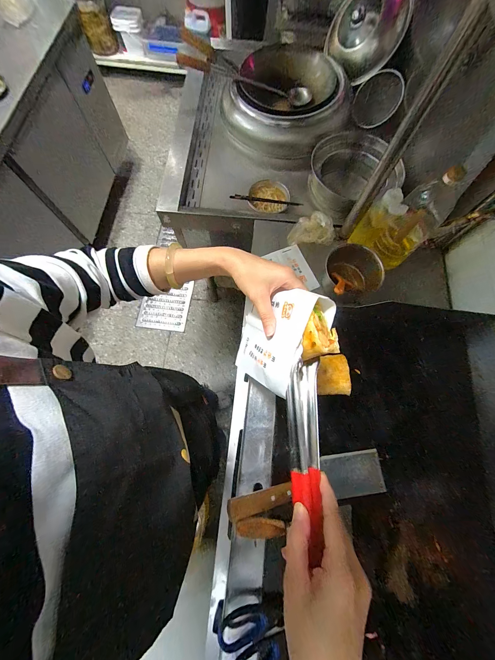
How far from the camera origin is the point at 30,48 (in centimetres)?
106.6

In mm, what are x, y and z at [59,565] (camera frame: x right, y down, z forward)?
(-124, 156, 162)

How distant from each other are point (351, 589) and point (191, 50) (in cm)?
287.6

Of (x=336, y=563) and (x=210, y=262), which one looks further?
(x=210, y=262)

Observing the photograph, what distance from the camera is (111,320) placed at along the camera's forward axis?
4.784 ft

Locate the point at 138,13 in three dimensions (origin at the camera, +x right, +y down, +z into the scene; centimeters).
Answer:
(-77.2, -225.2, 173.9)

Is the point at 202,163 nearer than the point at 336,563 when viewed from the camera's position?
No

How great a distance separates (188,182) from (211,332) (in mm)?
792

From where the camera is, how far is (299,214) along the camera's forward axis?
812 mm

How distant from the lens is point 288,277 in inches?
12.32

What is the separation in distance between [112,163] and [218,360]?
139.8 cm

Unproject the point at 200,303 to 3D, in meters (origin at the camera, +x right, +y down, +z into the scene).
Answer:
(-0.296, -0.163, 1.530)

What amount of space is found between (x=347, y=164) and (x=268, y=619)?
48.86 inches

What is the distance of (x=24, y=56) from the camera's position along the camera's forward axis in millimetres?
1088

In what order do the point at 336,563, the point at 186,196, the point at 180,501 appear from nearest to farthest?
the point at 336,563 < the point at 180,501 < the point at 186,196

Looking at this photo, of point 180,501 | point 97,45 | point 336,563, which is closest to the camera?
point 336,563

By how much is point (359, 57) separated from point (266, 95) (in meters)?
0.431

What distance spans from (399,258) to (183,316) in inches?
45.65

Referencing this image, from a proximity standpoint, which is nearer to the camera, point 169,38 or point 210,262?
point 210,262

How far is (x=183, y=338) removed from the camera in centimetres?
144.8

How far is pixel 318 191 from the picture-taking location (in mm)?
841

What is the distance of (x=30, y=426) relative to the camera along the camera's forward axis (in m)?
0.173

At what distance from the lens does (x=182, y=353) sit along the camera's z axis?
143.3 cm
